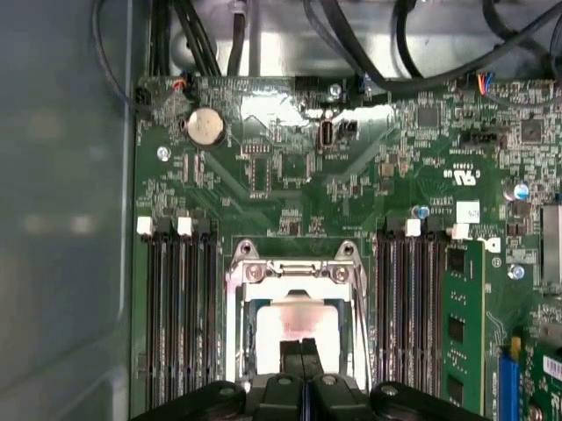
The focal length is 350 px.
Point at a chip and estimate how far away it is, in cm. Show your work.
Pixel: (455, 328)
Edges: (456, 318), (456, 340)
Apparent span = 340 - 318 = 22 px
Physical span ≈ 1.1 cm
Distance from the camera = focal length × physical span / apparent span = 350 × 1.1 / 22 = 17.5 cm
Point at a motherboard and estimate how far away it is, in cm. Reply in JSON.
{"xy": [385, 230], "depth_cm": 18.3}
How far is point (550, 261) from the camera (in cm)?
18.4
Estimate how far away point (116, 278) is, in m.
0.178
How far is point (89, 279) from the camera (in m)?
0.153
